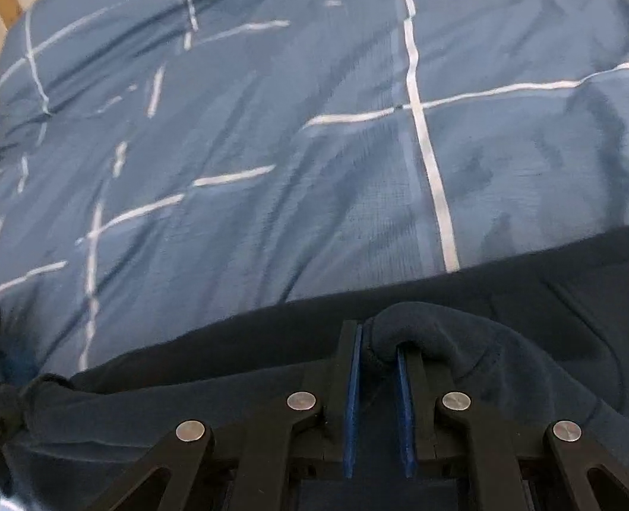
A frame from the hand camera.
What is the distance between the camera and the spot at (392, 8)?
It's roughly 31.3 centimetres from the lens.

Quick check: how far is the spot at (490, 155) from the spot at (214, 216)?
About 21.8 centimetres.

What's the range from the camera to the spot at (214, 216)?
Depth: 28.7 centimetres.

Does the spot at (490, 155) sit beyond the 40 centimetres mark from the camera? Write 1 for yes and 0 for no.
0

